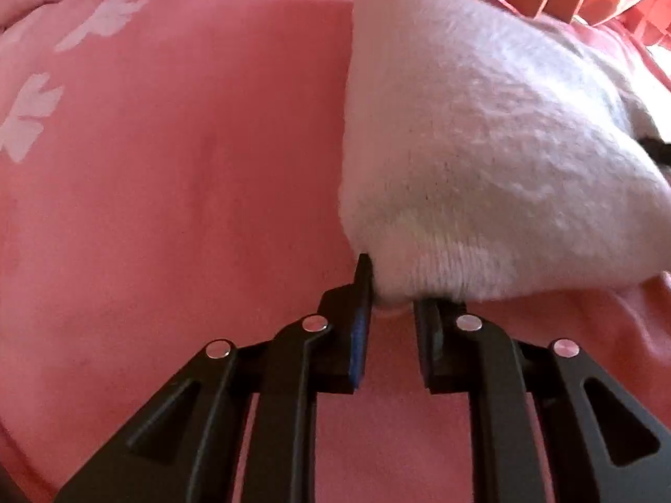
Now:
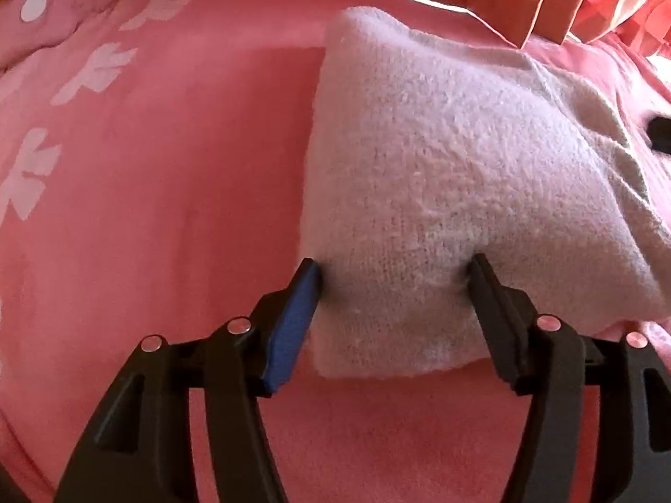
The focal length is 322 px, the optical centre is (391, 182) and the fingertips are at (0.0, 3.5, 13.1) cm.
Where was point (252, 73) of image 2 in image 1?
[274, 23]
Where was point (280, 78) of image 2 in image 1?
[304, 30]
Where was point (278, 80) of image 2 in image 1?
[302, 32]
